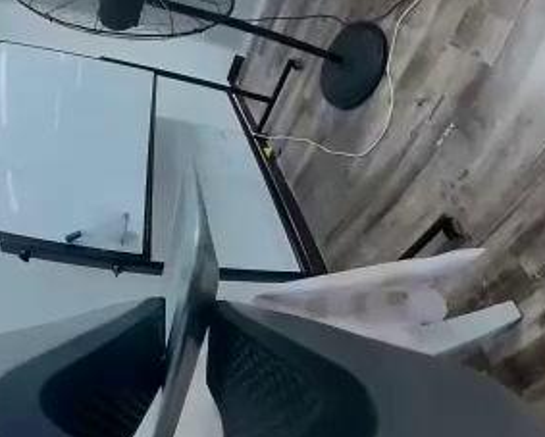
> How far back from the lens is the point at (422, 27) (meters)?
around 0.899 m
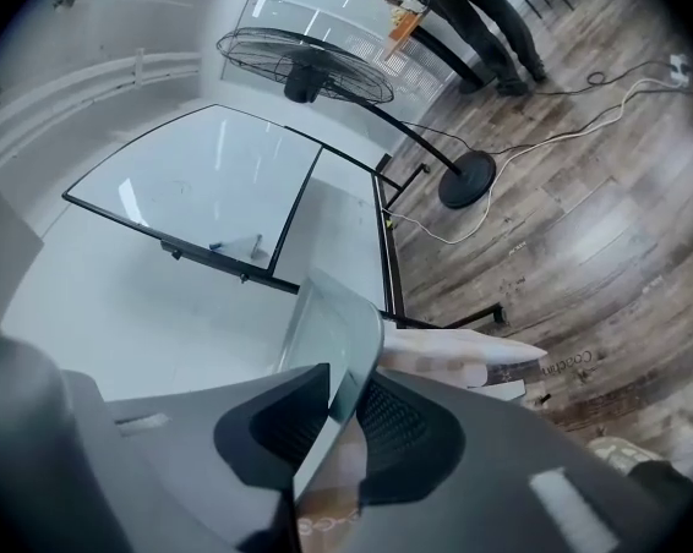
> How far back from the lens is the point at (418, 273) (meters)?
around 1.106 m
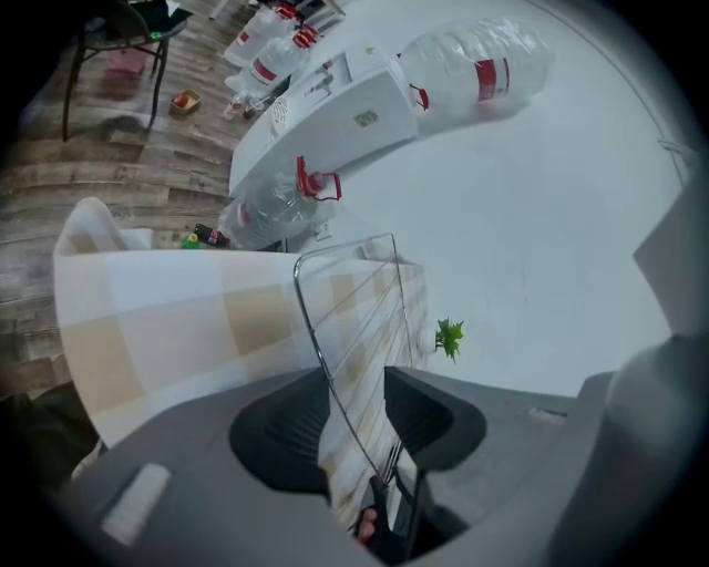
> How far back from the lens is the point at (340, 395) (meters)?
around 0.117 m
